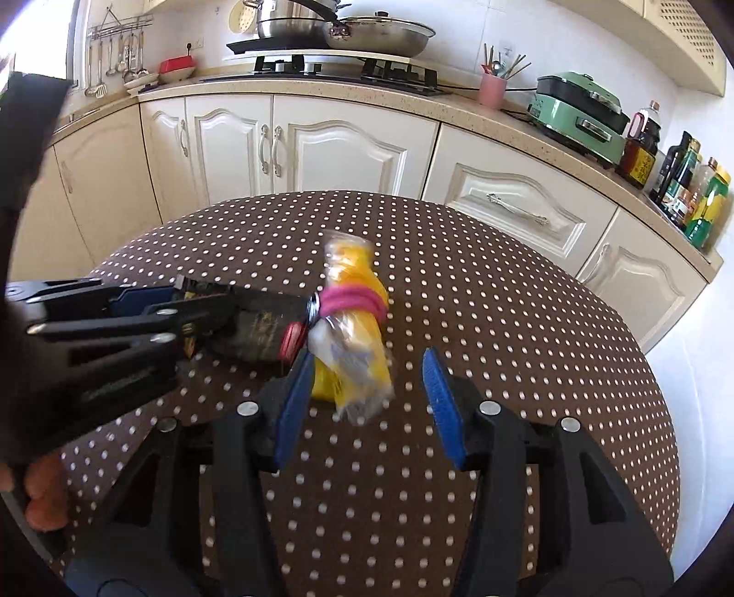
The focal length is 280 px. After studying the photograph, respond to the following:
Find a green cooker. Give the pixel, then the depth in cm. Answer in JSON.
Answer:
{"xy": [580, 116], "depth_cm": 41.1}

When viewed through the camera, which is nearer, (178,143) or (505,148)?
(505,148)

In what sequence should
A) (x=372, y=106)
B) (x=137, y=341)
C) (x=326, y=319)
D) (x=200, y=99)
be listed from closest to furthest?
(x=137, y=341) < (x=326, y=319) < (x=372, y=106) < (x=200, y=99)

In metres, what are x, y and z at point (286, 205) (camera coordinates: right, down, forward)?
(-0.078, -0.073, 0.254)

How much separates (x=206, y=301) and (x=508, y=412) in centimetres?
14.0

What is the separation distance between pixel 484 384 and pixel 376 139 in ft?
1.77

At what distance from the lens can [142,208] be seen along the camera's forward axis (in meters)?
1.00

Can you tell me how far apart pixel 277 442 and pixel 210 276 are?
0.15 meters

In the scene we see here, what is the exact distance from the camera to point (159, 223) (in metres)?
1.14

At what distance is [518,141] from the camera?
0.42 meters

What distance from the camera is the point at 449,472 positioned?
0.11m

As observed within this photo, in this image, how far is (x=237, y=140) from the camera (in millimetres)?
681

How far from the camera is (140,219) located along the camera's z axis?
3.328ft

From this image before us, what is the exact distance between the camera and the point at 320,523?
0.287 feet

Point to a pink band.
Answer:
(353, 299)

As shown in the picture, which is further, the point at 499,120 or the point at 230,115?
the point at 230,115

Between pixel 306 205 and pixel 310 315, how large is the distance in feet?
0.48

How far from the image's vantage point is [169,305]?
0.346 feet

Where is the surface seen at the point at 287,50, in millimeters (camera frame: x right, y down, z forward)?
(-230, -650, 571)
